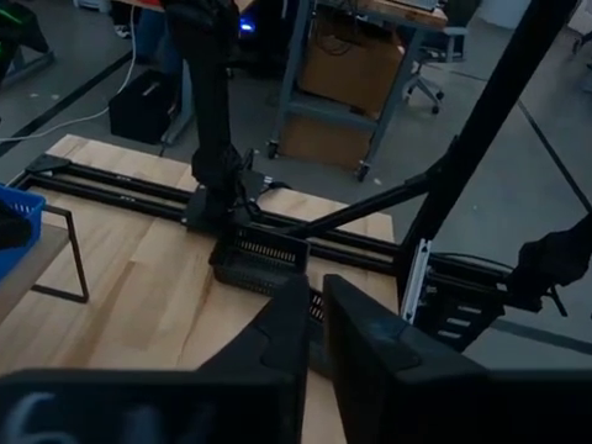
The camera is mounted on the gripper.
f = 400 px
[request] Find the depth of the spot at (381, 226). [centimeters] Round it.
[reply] I'd estimate 88 cm.
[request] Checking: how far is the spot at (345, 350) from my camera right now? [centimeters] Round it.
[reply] It's about 8 cm away.
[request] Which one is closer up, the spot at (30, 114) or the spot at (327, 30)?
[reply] The spot at (327, 30), by the look of it.
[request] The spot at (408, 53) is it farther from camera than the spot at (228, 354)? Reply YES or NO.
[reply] YES
